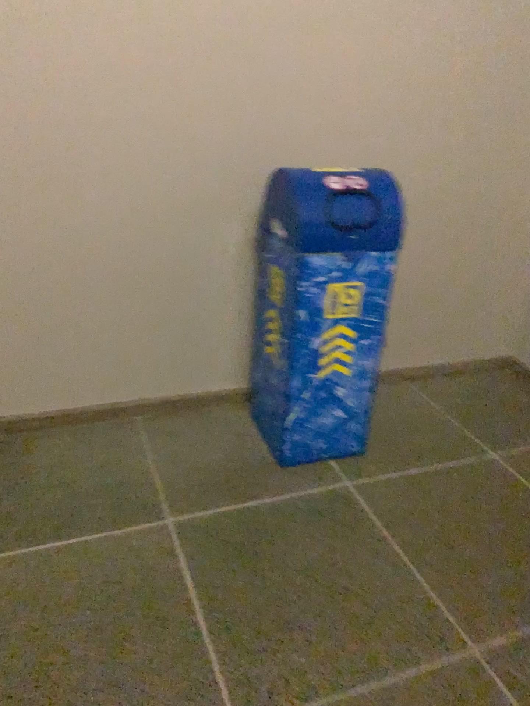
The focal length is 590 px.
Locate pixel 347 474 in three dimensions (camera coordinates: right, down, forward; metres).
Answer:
(0.32, 0.49, 2.25)

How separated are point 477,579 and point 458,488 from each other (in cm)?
44

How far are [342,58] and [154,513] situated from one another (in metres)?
1.79

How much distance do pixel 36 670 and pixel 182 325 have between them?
4.47 feet

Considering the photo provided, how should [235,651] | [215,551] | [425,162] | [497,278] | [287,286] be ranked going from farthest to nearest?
[497,278] → [425,162] → [287,286] → [215,551] → [235,651]

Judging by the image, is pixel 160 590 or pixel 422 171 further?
pixel 422 171

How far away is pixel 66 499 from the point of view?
202 cm

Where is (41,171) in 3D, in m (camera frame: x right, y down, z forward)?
(-0.76, -0.60, 2.02)

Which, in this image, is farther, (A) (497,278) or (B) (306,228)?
(A) (497,278)

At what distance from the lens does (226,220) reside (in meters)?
2.34

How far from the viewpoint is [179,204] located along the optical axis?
88.3 inches

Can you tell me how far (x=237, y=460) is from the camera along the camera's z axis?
2279 mm

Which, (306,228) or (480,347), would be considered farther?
(480,347)

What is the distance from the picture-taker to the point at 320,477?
2.22 metres

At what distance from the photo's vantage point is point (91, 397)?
2457mm

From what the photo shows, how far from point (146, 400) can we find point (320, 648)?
1.32 m

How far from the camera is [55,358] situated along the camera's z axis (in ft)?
7.64

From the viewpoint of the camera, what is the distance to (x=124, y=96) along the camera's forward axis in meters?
2.01

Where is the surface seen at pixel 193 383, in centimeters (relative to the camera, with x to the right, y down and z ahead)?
(-31, 17, 260)

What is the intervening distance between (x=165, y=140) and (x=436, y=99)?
45.2 inches

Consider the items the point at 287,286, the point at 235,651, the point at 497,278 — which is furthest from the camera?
the point at 497,278

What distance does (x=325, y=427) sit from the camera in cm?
227

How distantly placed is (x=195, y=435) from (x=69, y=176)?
3.61ft
